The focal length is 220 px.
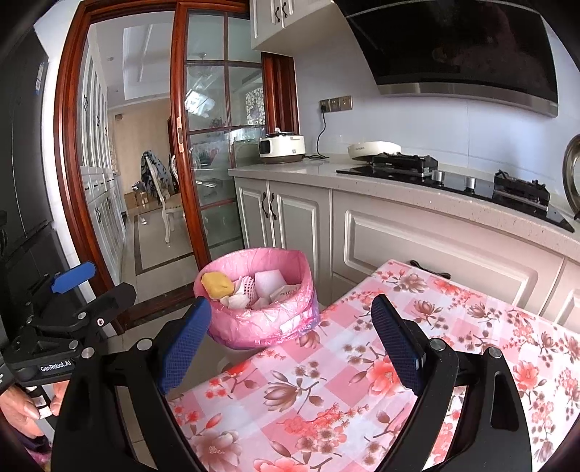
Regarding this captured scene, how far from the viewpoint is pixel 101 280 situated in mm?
981

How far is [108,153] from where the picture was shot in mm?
2287

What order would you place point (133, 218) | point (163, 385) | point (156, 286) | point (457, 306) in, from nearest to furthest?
1. point (163, 385)
2. point (457, 306)
3. point (156, 286)
4. point (133, 218)

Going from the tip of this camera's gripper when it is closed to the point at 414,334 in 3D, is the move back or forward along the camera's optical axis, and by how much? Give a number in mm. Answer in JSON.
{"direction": "back", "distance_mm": 46}

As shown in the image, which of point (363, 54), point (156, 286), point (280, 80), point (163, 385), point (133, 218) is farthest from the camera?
point (133, 218)

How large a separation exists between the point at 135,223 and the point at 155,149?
210.0 cm

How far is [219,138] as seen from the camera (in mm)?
1319

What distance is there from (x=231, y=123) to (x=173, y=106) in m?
0.434

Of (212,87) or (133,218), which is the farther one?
(133,218)

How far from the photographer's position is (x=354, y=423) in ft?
0.686

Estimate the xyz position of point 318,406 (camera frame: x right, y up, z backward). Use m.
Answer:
(0.037, -0.227, -0.243)

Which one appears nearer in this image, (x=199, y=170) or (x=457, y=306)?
(x=457, y=306)

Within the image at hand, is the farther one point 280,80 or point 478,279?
point 280,80

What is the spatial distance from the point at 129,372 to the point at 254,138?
5.377 feet

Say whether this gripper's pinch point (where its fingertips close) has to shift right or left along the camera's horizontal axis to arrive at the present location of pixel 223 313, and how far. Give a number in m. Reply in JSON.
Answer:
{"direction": "left", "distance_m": 0.111}

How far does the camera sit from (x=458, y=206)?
0.393 m

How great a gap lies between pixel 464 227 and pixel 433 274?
0.148 metres

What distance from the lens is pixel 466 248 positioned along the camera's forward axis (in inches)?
16.63

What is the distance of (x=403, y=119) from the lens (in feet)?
2.991

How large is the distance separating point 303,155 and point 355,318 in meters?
1.149

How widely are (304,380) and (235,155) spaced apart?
1.453m

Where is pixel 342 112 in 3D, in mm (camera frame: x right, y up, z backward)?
(309, 775, -1177)

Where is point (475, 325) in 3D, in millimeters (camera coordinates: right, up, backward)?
(363, -170, -306)

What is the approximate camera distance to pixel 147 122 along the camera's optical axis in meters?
3.888

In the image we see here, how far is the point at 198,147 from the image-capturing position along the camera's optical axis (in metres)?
1.249

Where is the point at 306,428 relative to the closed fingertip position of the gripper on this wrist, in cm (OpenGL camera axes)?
(1.8, -20.6, -8.4)

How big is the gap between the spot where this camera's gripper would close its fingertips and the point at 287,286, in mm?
325
